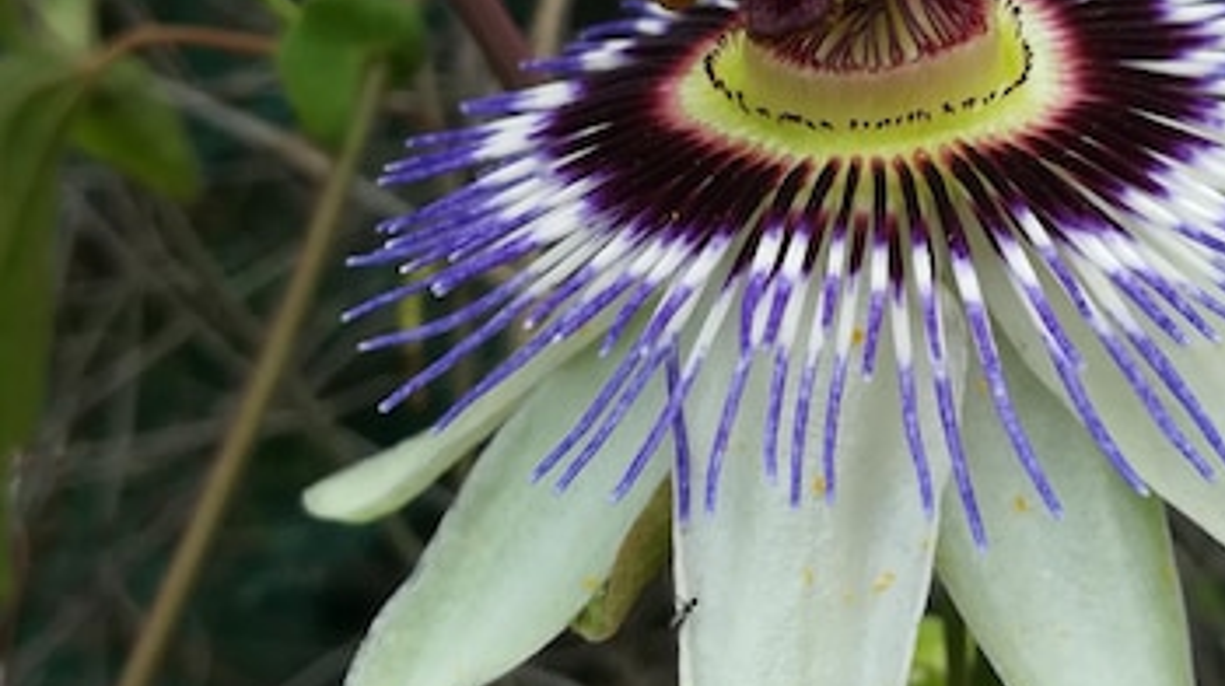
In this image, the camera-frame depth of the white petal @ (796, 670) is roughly 19 centimeters.
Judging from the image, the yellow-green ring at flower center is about 2 centimeters long.
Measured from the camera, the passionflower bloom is 20 centimeters away.
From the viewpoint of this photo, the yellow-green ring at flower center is 21 centimeters away.
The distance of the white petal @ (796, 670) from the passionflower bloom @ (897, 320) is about 2 centimeters.
